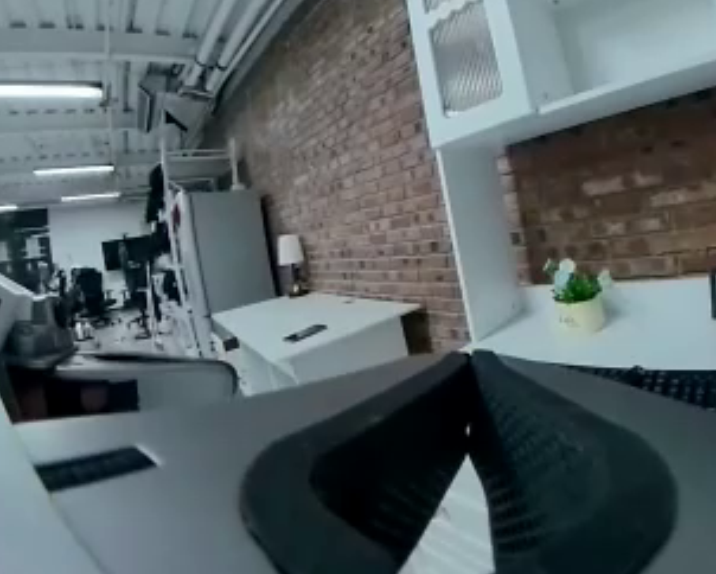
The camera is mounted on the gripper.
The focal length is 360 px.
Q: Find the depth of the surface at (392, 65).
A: 4.3 feet
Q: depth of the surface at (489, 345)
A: 2.9 feet
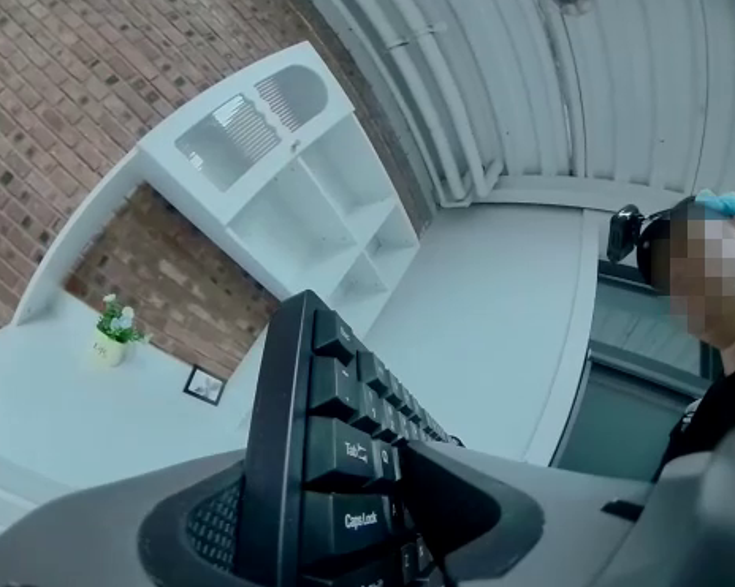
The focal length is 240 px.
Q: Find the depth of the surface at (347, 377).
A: 0.3 feet
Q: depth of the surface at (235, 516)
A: 0.2 feet
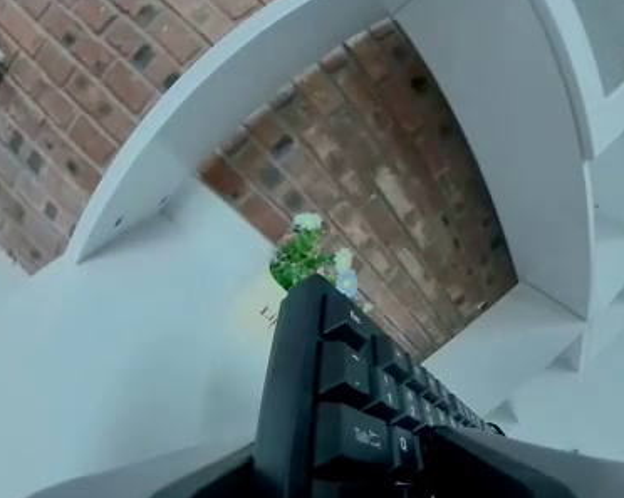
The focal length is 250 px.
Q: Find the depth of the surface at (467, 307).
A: 2.2 feet
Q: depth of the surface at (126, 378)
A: 0.5 feet
